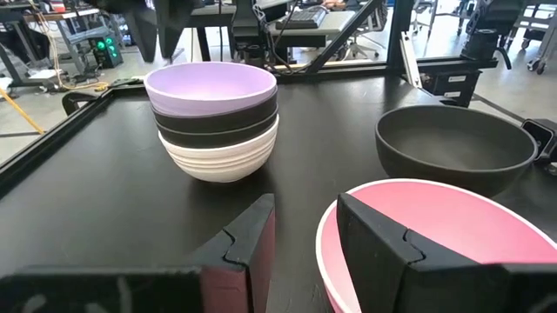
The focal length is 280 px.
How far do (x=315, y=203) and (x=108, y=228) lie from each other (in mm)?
235

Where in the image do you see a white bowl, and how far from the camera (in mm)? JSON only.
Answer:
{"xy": [218, 154], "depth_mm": 297}

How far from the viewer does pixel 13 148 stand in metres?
2.282

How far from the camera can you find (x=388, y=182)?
23.6cm

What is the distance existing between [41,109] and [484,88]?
4.772 metres

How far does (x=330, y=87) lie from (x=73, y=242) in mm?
564

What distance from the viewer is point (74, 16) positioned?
12.860 feet

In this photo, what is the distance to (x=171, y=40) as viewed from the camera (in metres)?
0.323

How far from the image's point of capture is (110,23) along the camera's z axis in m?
4.709

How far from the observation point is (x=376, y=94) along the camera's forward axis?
2.012 ft

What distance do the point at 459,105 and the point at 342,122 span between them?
0.494m

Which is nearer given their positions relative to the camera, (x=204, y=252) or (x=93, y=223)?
(x=204, y=252)

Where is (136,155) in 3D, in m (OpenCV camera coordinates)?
(-0.229, -0.006, 0.445)

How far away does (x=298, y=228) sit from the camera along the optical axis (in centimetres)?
29.8

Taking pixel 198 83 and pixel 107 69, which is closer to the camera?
pixel 198 83

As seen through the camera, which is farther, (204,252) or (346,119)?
(346,119)

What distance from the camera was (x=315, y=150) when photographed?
429 mm

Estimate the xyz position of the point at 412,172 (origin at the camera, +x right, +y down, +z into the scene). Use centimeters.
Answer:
(12.5, 1.3, 26.4)
